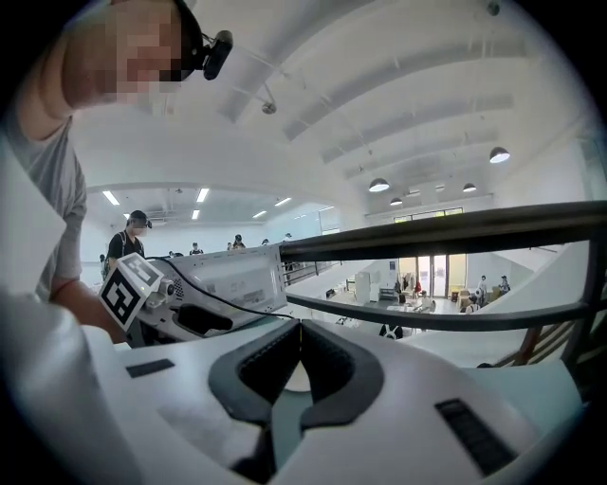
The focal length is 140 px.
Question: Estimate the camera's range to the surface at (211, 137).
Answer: It's 1.88 metres away.

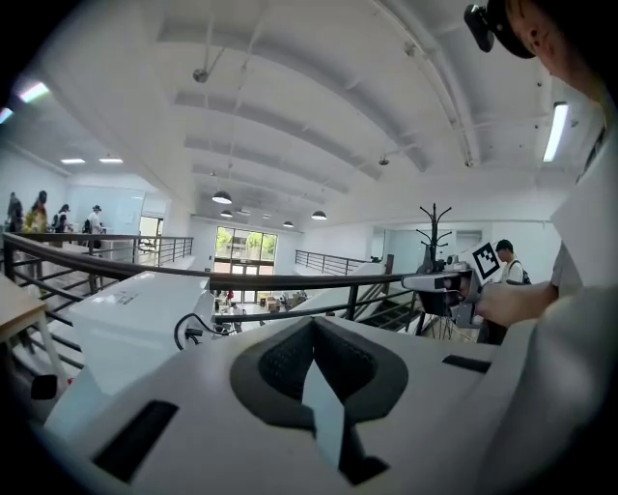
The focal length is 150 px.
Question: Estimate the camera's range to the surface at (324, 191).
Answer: It's 5.41 metres away.

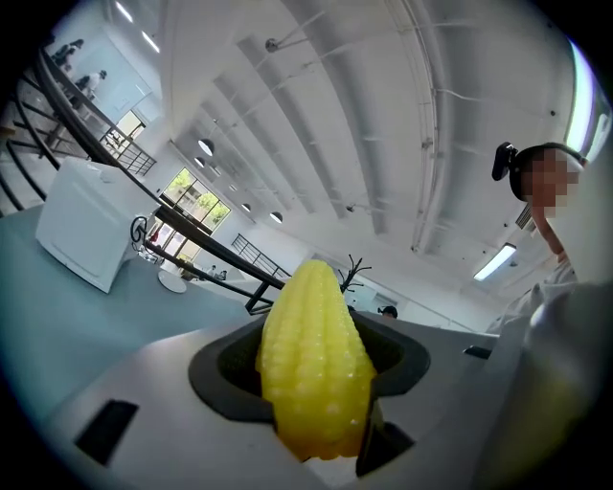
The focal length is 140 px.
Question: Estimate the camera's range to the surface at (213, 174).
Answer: It's 5.12 metres away.

